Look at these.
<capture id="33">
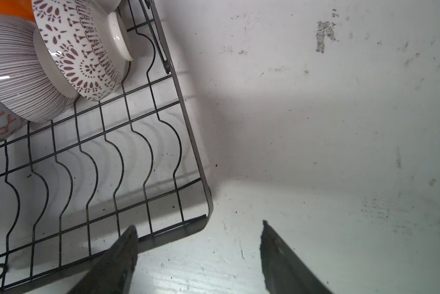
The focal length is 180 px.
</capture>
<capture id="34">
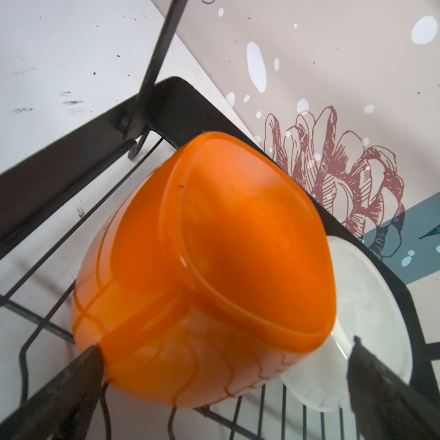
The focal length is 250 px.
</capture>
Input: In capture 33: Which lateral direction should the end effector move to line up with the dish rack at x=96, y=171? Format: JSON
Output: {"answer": "left"}
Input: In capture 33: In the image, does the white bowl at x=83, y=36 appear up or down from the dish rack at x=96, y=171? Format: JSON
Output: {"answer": "up"}
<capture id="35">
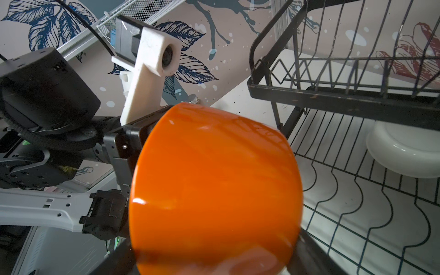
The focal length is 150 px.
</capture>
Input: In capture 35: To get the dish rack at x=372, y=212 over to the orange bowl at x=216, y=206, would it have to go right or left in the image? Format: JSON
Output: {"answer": "left"}
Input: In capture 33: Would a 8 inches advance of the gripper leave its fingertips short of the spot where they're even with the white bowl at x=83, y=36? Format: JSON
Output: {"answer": false}
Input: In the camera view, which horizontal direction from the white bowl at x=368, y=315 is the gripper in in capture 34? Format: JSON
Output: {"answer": "left"}
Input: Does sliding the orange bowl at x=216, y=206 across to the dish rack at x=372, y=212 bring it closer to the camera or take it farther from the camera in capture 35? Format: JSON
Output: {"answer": "farther"}
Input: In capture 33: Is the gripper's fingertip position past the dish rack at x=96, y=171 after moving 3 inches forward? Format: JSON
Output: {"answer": false}
